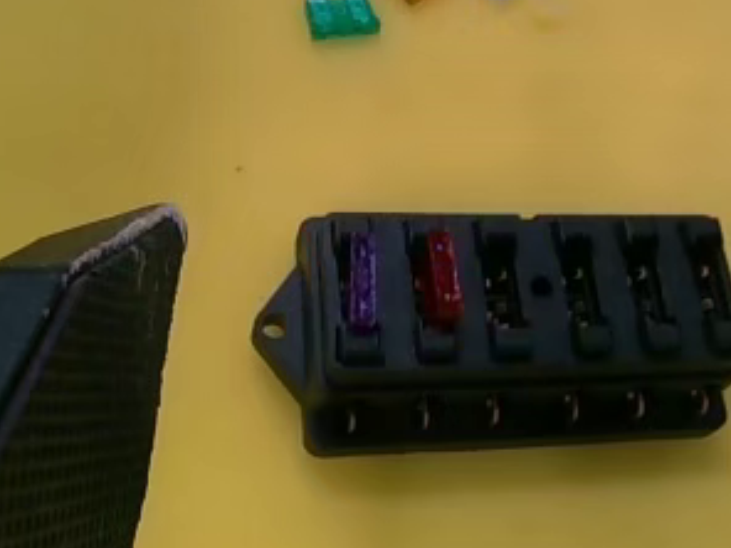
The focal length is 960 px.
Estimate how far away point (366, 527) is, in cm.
18.8
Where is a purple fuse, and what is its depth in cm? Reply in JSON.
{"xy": [361, 307], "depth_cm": 18.1}
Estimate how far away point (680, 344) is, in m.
0.193
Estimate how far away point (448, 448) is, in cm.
19.5
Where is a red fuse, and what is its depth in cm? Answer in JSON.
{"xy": [438, 290], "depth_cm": 18.6}
